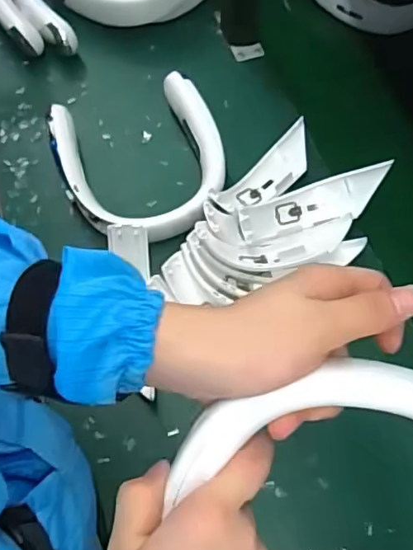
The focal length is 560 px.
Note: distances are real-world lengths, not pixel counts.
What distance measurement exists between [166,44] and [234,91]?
129mm

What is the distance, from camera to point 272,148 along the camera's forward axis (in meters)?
0.682

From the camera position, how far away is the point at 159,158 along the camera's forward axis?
68.8 centimetres

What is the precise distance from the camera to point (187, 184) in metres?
0.673

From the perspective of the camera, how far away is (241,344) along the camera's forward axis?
259 mm

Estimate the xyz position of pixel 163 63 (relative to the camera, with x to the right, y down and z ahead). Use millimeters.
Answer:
(-59, -290, 747)

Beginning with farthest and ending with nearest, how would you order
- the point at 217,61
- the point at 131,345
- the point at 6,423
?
the point at 217,61 → the point at 6,423 → the point at 131,345

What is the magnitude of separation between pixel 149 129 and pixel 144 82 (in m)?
0.074

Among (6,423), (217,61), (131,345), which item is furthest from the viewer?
(217,61)

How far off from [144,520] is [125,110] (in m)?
0.576

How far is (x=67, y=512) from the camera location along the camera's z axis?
38.6 centimetres

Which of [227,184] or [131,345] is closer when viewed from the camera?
[131,345]

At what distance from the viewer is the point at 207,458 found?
0.271 m

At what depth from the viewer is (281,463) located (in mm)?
548

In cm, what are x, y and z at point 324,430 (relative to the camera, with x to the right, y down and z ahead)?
(11.3, 14.9, 54.6)

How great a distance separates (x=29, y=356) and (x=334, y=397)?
144 millimetres

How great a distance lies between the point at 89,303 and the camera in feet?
0.841

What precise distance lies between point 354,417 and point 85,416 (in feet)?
0.865

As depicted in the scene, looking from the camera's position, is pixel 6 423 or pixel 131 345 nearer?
pixel 131 345

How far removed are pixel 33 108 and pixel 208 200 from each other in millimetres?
294

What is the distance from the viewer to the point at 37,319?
257 mm

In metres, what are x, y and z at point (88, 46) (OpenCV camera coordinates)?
(-0.163, -0.316, 0.755)

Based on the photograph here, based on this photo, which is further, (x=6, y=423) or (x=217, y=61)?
(x=217, y=61)
